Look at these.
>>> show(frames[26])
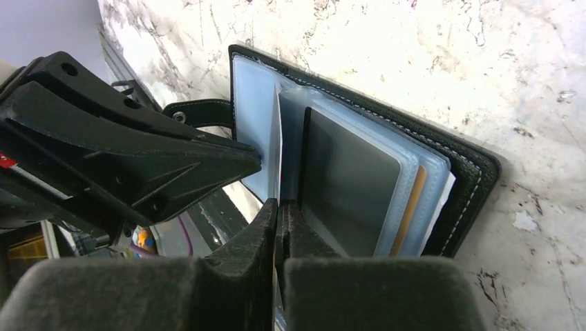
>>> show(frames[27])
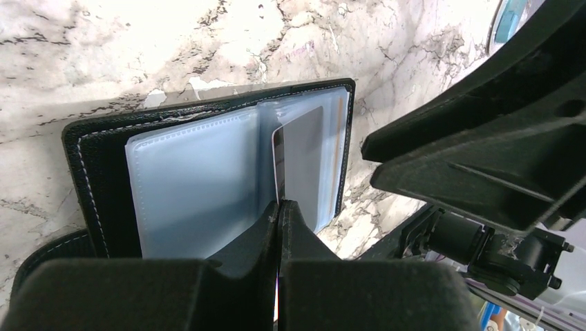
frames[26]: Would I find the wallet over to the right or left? right
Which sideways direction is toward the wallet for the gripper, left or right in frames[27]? left
